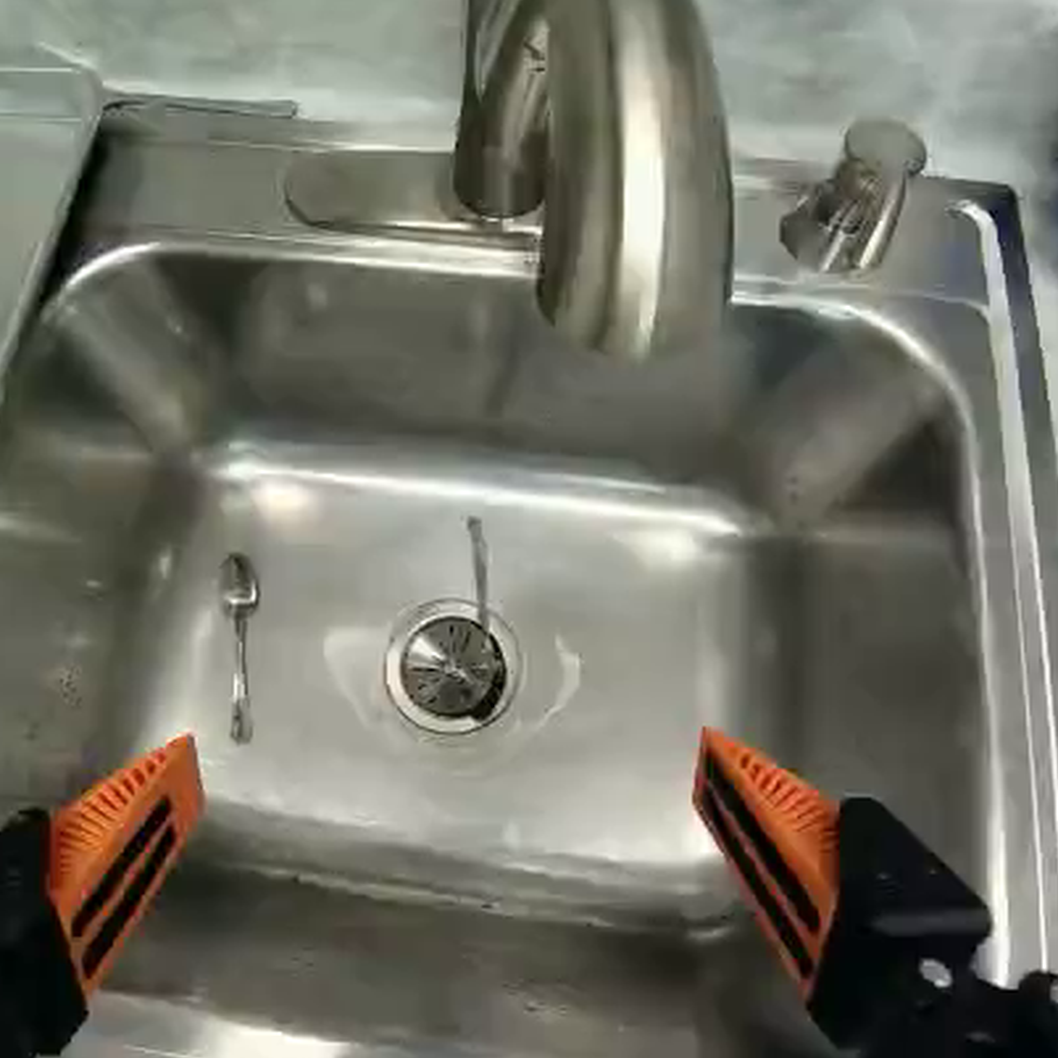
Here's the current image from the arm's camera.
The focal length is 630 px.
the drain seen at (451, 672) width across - 4.3 inches
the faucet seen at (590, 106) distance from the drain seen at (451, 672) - 16.8 inches
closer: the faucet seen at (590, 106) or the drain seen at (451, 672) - the faucet
